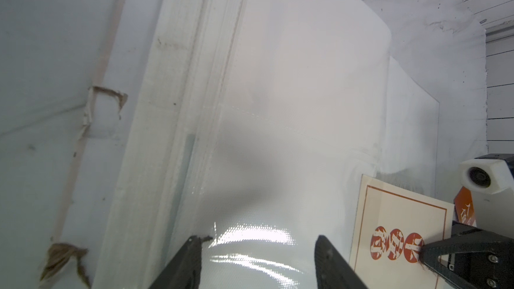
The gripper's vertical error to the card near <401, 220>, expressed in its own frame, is 6.8 cm down.
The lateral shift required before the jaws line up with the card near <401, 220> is 14.4 cm to the right.
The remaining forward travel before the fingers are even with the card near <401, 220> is 7.0 cm.
